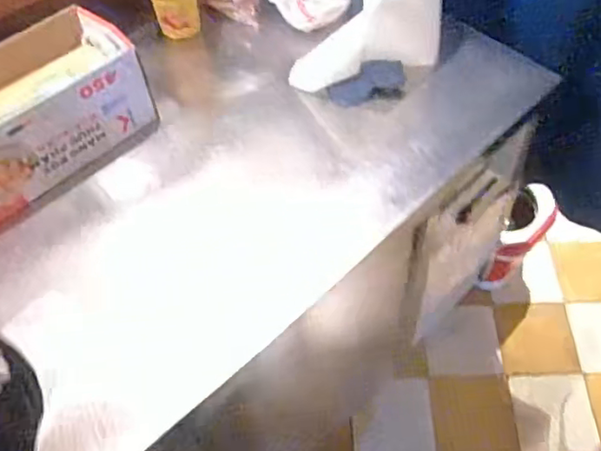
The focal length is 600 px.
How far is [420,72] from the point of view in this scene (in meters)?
1.059

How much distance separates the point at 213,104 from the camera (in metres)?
1.063

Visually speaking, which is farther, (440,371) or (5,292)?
(440,371)

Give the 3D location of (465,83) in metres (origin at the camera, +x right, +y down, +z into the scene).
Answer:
(0.297, -0.256, 1.049)

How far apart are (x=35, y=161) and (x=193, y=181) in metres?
0.221

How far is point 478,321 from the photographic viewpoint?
1736mm

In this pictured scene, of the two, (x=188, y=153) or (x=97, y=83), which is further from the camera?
(x=188, y=153)

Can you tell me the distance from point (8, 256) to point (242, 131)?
15.56 inches

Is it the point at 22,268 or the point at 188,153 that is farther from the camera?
the point at 188,153

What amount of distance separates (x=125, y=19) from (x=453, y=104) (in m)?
0.618

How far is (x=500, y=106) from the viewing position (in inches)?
38.19

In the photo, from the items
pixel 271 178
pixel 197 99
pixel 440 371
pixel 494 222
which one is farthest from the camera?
pixel 440 371

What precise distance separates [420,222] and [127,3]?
2.170 ft

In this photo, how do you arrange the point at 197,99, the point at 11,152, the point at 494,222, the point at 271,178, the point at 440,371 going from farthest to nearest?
the point at 440,371, the point at 494,222, the point at 197,99, the point at 271,178, the point at 11,152

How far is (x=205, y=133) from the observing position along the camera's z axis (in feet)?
3.338

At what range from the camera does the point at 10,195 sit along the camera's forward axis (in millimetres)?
887

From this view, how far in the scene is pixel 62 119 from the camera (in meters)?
0.876

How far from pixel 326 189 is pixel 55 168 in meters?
0.405

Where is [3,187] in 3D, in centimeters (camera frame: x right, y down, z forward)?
(-41.1, -5.5, 87.1)

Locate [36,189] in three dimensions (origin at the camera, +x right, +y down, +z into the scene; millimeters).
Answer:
(-383, -56, 914)

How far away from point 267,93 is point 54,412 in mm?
606

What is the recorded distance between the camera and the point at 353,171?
0.951 m

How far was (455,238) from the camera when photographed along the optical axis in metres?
1.178
